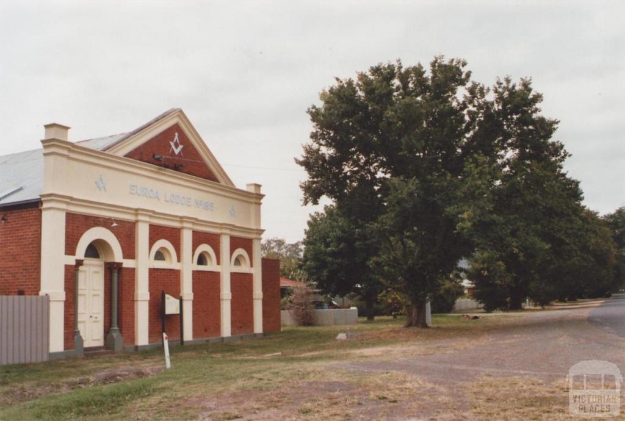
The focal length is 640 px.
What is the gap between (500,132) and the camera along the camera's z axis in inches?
1032

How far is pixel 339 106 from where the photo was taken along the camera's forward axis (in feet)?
84.1

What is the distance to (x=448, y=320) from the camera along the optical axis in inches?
1471

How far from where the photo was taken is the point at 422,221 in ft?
84.2

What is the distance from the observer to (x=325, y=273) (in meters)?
39.3

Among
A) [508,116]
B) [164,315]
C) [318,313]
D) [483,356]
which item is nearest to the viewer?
[483,356]

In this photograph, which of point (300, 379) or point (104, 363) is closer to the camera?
point (300, 379)

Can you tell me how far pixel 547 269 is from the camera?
47188 millimetres

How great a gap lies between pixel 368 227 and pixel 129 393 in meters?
16.4

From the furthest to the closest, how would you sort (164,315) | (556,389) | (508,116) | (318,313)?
(318,313), (508,116), (164,315), (556,389)

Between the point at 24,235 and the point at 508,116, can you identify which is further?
the point at 508,116

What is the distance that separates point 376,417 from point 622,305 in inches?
1801

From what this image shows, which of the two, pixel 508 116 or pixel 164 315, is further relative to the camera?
pixel 508 116

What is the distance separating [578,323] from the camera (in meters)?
27.5

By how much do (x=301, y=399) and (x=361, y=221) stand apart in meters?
18.7

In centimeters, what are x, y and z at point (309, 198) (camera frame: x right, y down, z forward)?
(-15, -52, 2798)

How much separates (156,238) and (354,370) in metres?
11.1

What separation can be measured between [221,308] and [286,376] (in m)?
13.3

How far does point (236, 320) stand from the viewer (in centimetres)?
2589

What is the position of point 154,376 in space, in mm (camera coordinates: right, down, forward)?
(-3297, 3462, 13281)

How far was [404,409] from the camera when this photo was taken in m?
8.77

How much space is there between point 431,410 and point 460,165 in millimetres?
18861

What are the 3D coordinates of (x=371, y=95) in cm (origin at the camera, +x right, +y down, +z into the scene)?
(236, -461, 2556)
